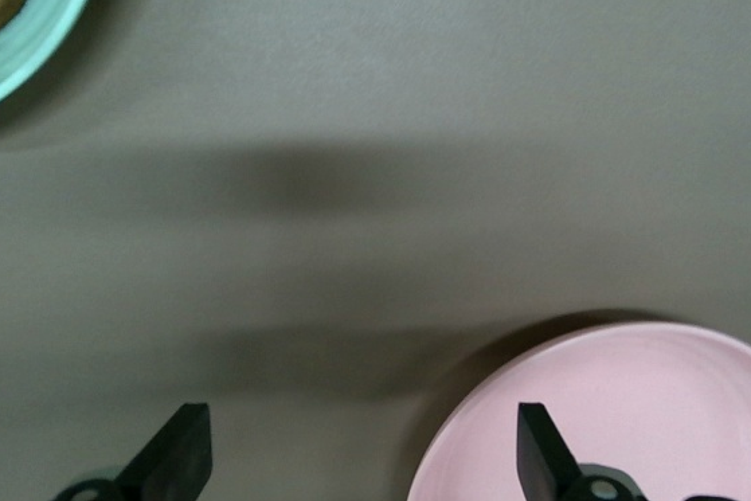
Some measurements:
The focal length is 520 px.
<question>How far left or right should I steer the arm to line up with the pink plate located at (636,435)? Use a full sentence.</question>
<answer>Taken left-right from the claw, the pink plate located at (636,435) is located 12.6 centimeters right.</answer>
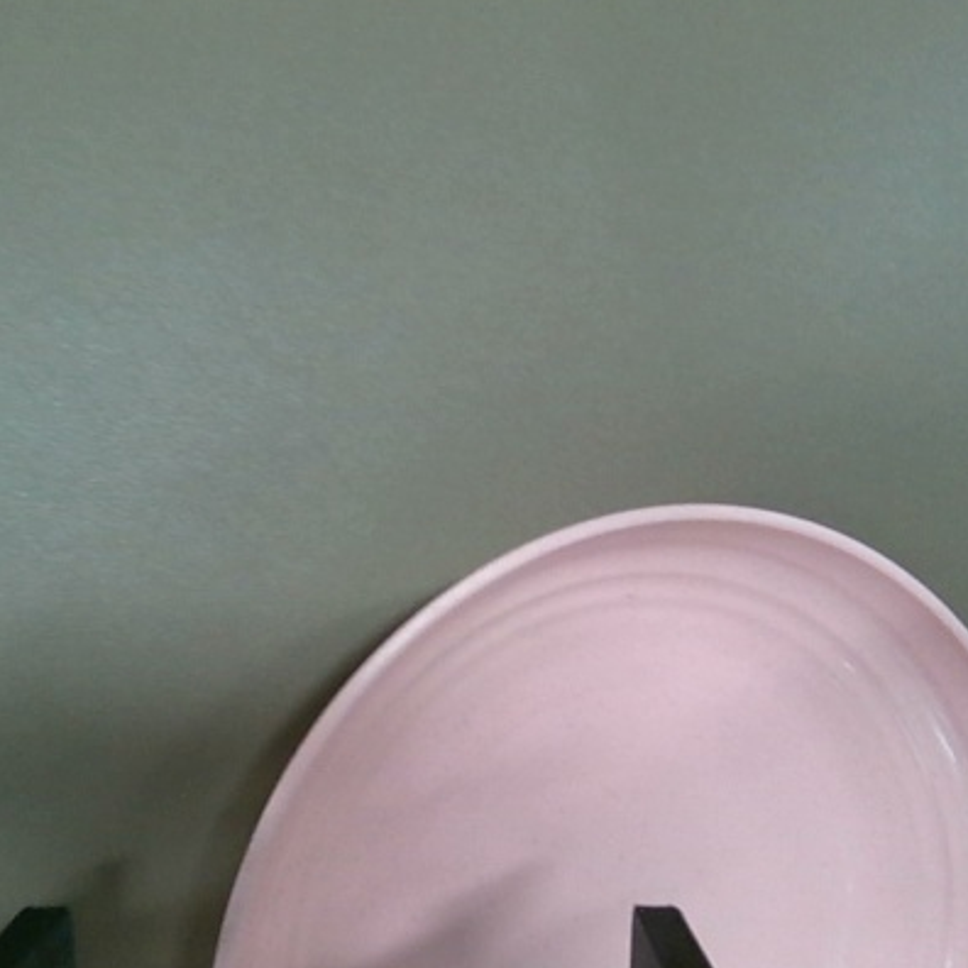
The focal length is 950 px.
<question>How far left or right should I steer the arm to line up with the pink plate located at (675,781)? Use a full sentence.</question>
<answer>Taken left-right from the claw, the pink plate is located 7.0 centimeters right.</answer>
